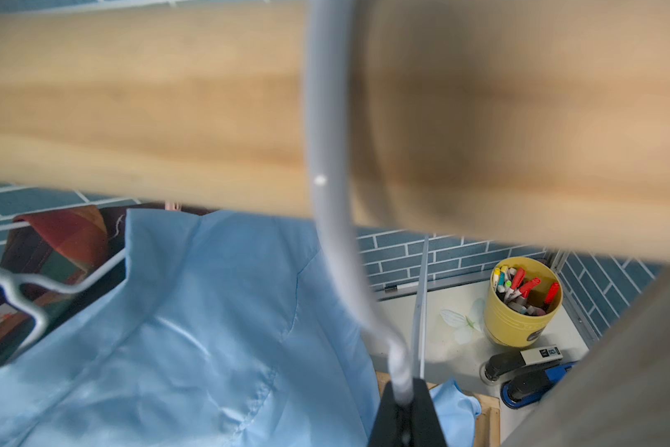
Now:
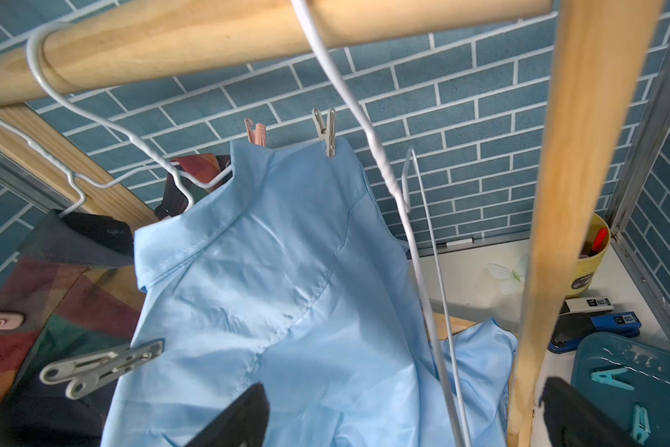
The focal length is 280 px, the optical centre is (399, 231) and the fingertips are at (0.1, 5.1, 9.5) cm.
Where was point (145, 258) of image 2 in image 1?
out of view
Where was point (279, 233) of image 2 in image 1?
[200, 333]
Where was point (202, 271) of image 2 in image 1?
[55, 433]
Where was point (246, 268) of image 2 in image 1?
[142, 401]
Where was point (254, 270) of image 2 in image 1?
[157, 400]
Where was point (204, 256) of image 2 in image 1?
[61, 407]
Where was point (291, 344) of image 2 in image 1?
out of view
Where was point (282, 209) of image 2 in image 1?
[208, 297]
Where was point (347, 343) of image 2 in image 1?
out of view
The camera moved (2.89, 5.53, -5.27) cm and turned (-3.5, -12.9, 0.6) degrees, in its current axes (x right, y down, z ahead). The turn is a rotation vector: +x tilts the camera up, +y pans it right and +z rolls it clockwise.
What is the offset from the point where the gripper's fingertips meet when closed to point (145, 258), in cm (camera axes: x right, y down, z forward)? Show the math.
Match in image 1: out of view, so can't triangulate
Estimated depth: about 20.3 cm
Right of the camera: about -18.5 cm
Down from the camera: about 1.8 cm
Offset = (right, down, depth) - fingertips = (-18.5, 1.8, 20.3) - (0.1, 5.1, 9.5) = (-18.6, -3.3, 10.8) cm
Is that point where the fingertips would close? no
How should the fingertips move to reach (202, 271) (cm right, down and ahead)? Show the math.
Match in image 1: (55, 433)
Lens distortion: small
Corrected for the turn = (55, 433) rotated by (3.5, 12.9, -0.6) degrees = (190, 375)
Shift in y = 375 - 271 = 104 px
Pixels from centre = 375 - 231 = 144 px
Depth = (focal length * move down - pixels from centre * move ahead) / shift = (280 * 5.53 - 144 * (-5.27)) / 104 = (1548.4 - (-758.88)) / 104 = 2307.28 / 104 = 22.2 cm
Right of the camera: about -15.7 cm
Down from the camera: about 3.0 cm
Offset = (right, down, depth) - fingertips = (-15.7, 3.0, 22.2) - (0.1, 5.1, 9.5) = (-15.8, -2.1, 12.7) cm
Is that point where the fingertips would close? no
